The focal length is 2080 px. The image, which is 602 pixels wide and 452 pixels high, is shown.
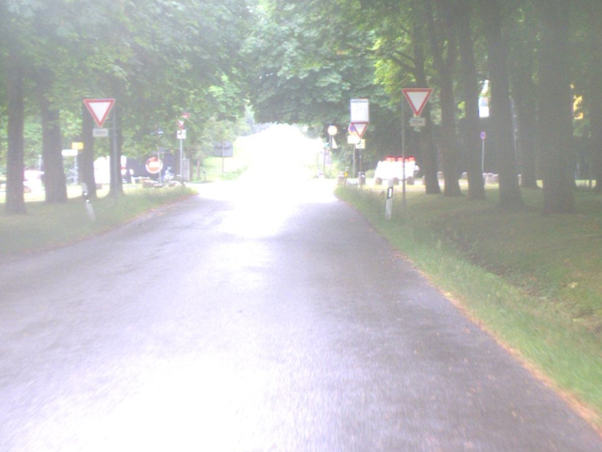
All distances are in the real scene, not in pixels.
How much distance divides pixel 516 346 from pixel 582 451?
18.4ft

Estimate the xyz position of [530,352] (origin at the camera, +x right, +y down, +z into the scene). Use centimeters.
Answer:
(173, 95, 1568)

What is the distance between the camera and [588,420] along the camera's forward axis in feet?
38.7

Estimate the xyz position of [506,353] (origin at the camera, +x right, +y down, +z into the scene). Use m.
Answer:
(1.52, 0.93, 15.42)

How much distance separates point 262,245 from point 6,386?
19074mm

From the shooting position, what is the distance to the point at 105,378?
548 inches

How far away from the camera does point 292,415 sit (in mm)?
11827

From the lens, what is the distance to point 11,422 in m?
11.7

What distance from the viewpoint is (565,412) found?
1195 centimetres

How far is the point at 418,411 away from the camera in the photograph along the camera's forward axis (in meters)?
12.0

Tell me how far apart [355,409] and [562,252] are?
2158cm

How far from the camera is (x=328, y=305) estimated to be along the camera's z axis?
20.2 meters

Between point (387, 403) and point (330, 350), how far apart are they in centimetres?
332

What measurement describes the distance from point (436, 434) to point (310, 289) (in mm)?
11172

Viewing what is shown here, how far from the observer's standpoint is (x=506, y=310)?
62.3ft

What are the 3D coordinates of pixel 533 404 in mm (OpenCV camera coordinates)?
(1376, 1050, 12376)

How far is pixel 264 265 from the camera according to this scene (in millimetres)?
27164
